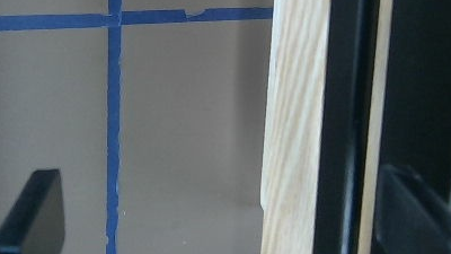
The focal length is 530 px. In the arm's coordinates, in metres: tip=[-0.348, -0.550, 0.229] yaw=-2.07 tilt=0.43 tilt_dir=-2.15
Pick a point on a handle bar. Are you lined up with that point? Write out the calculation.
Handle bar: at (347, 68)
Going straight down, the gripper lands at: (68, 42)
Gap right in the picture: about 0.019 m
Gap up in the picture: about 0.041 m (as if seen from straight overhead; perspective puts the point's pixel below the landing spot)
Picture right, in the arm's axes = (cos(yaw), sin(yaw)) = (cos(-2.07), sin(-2.07)) = (-0.479, -0.878)
Picture up, in the arm's axes = (-sin(yaw), cos(yaw)) = (0.878, -0.479)
Move = gap right * picture right + gap up * picture up = 0.019 * (-0.479, -0.878) + 0.041 * (0.878, -0.479) = (0.027, -0.036) m
Target = tip + move = (-0.348, -0.550) + (0.027, -0.036) = (-0.321, -0.586) m
Length of the move = sqrt(0.027^2 + (-0.036)^2) = 0.045 m
Lined up (within 0.02 m)? 0.045 >= 0.02, so no
